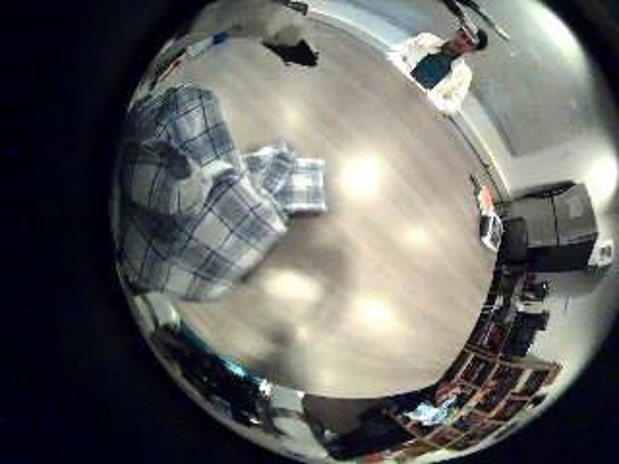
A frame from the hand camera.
the spot at (300, 202) depth (from camera):
26.6 cm
the spot at (353, 144) camera distance:
35.5 cm
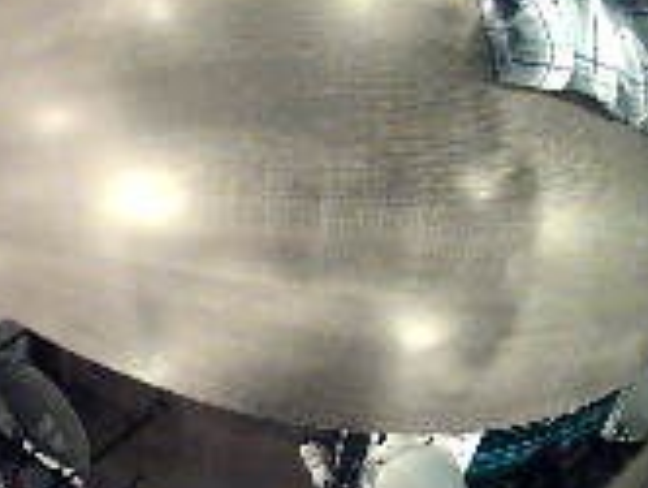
the spot at (220, 87) depth (from camera):
14.9 cm
the spot at (169, 454) camera distance:
112.7 cm
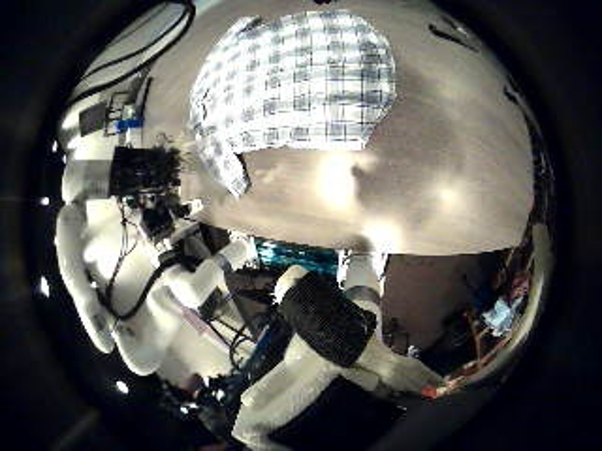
the spot at (243, 218) depth (from camera):
40.1 cm
the spot at (324, 128) camera distance:
21.8 cm
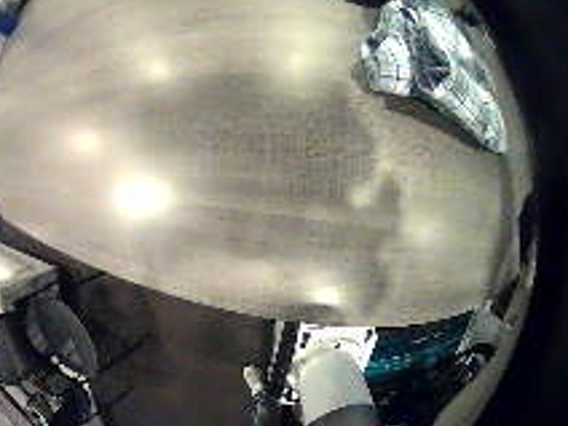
the spot at (71, 57) depth (from camera):
12.9 cm
the spot at (116, 129) camera distance:
15.5 cm
